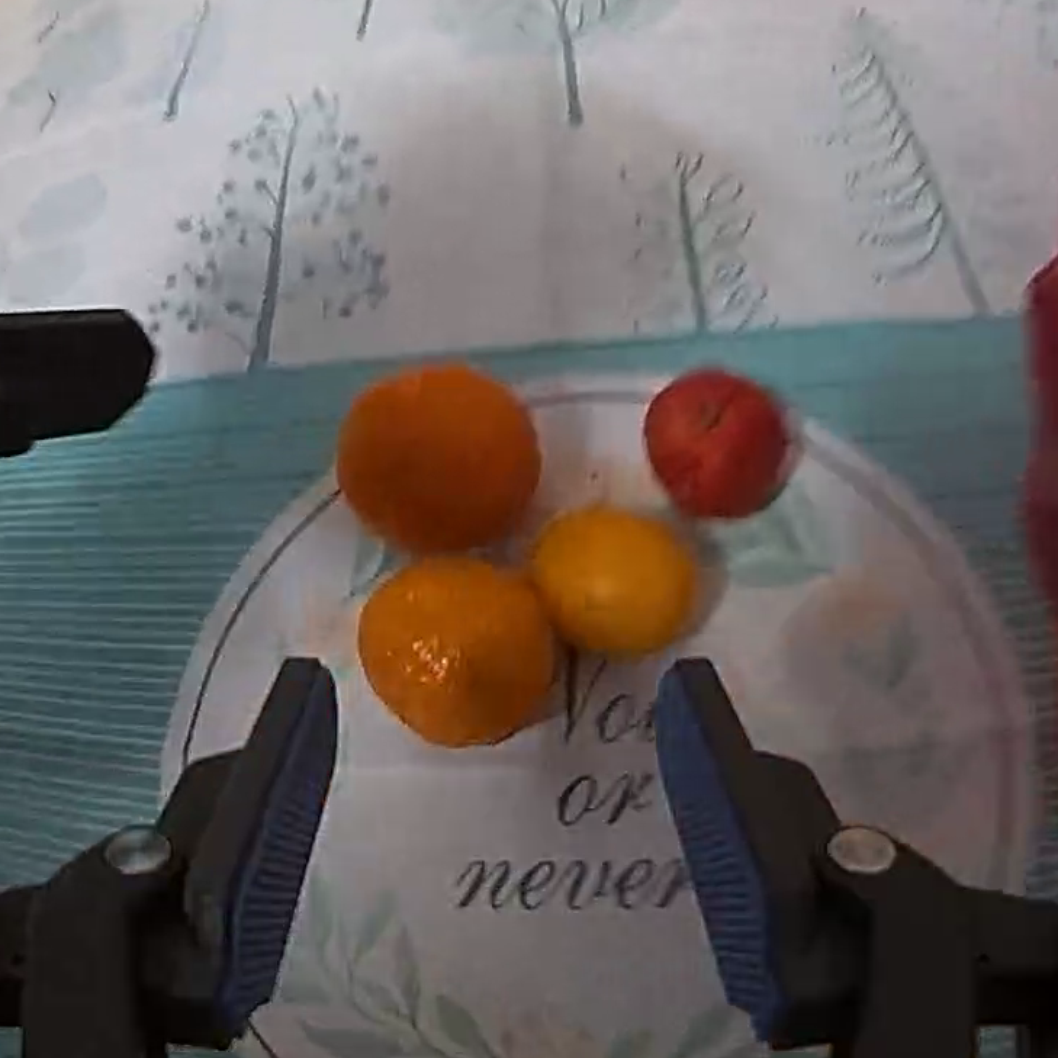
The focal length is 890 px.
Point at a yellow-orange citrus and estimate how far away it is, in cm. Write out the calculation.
Location: (617, 579)
Opposite edges: (527, 561), (701, 603)
Size in the image = sqrt((701 - 527)**2 + (603 - 561)**2) = 179 px
Physical size ~ 3.7 cm
Distance = focal length * physical size / size in the image = 890 * 3.7 / 179 = 18.4 cm
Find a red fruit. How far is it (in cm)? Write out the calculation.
Location: (719, 441)
Opposite edges: (698, 370), (743, 519)
Size in the image = sqrt((743 - 698)**2 + (519 - 370)**2) = 156 px
Physical size ~ 3.5 cm
Distance = focal length * physical size / size in the image = 890 * 3.5 / 156 = 20.0 cm
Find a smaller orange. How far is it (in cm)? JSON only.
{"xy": [457, 649], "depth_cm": 17.1}
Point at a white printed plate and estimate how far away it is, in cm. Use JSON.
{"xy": [891, 708], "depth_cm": 17.8}
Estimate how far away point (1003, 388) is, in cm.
20.8
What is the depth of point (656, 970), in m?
0.16
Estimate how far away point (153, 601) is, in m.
0.23
